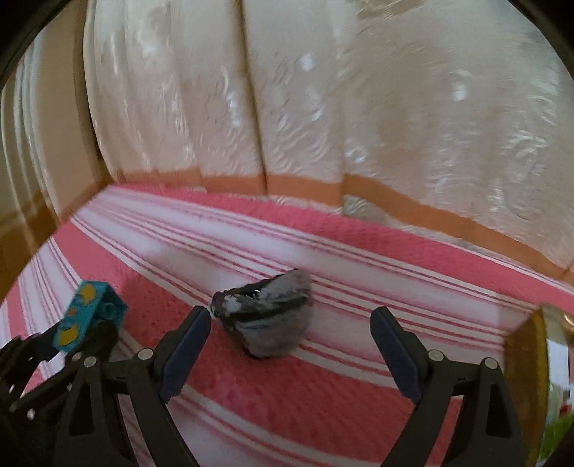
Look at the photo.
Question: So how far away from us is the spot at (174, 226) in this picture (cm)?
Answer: It's 23.3 cm away.

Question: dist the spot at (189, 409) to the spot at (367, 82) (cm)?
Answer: The distance is about 30.1 cm.

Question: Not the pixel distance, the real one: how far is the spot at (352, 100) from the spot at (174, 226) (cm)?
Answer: Straight line: 24.0 cm.

